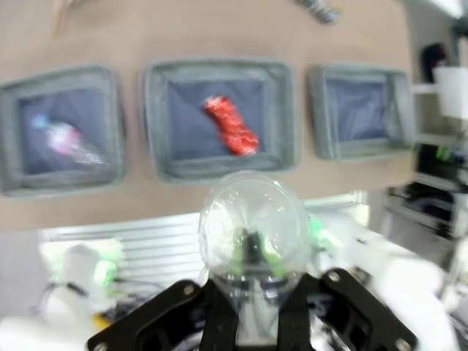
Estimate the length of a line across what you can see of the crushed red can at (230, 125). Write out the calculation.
True span ≈ 5.0 cm
Edge pixels: (221, 132), (242, 117)
Span in pixels = √((242 − 221)² + (132 − 117)²) = 26 px
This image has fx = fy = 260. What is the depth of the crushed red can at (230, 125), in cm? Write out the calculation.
Distance = focal length × true span / span in pixels = 260 × 5.0 / 26 = 50.0 cm
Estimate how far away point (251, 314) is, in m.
0.088
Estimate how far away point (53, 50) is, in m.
0.408
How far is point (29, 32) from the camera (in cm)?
37.7
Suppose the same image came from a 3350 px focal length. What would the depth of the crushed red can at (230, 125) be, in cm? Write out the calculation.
Distance = focal length × true span / span in pixels = 3350 × 5.0 / 26 = 644.2 cm
